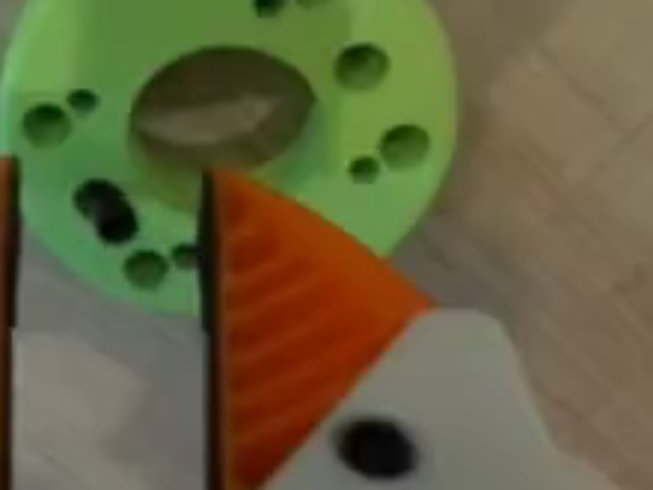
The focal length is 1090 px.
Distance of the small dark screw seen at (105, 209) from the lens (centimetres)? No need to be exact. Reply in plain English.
21 centimeters.
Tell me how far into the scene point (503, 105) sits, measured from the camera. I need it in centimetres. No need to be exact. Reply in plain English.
That's 24 centimeters.
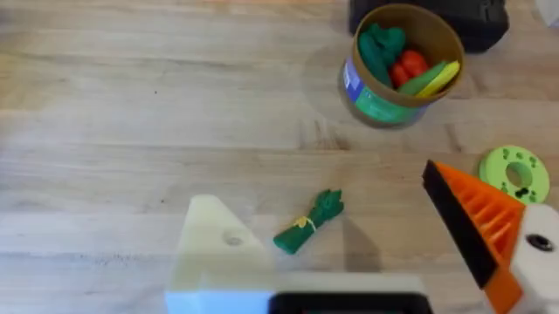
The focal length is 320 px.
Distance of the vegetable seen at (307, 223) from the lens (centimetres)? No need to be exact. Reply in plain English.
38 centimeters.
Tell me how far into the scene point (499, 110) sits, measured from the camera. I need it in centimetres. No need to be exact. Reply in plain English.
That's 49 centimeters.
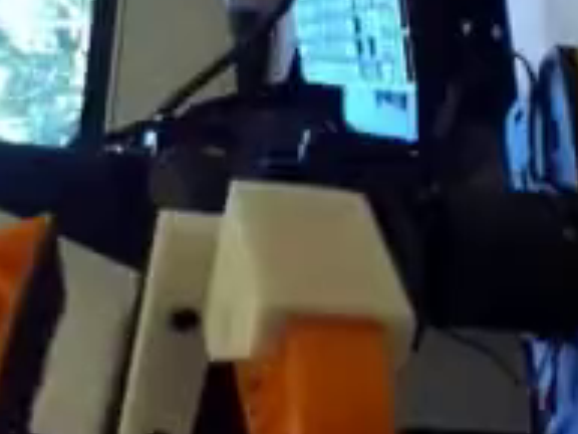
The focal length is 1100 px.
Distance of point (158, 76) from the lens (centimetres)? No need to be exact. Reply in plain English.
263 centimeters.
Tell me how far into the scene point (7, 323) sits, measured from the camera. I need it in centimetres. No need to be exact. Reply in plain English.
That's 14 centimeters.
